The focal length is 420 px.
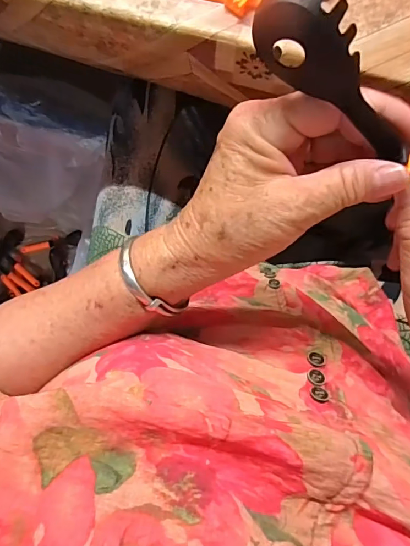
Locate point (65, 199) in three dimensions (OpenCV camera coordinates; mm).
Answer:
(-274, -143, 800)

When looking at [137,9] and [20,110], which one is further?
[20,110]

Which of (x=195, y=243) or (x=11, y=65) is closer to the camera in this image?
(x=195, y=243)

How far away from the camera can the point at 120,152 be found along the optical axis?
47.9cm

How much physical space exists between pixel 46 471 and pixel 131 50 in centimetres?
31.1

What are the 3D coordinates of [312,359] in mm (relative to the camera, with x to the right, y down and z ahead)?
(69, 56, 281)

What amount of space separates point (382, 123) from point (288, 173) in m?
0.047

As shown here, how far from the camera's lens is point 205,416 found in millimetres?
187

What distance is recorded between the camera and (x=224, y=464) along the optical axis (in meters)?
0.193

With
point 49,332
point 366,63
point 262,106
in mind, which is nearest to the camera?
point 262,106

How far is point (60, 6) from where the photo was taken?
31.3 centimetres

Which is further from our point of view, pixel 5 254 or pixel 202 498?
pixel 5 254

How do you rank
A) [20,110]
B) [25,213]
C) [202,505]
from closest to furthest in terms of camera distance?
[202,505] < [20,110] < [25,213]

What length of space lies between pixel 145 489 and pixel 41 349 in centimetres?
10.9

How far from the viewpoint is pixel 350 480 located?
191 mm

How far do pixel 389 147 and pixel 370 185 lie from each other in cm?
2.1

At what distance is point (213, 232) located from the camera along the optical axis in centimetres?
21.1

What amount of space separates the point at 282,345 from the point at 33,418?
167 millimetres

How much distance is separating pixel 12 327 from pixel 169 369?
101 mm

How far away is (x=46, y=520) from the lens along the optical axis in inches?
6.55

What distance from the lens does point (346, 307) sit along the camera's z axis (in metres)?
0.426

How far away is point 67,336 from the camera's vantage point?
24.5 centimetres

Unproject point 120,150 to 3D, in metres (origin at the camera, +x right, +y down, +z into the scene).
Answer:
(-0.100, -0.143, 0.480)
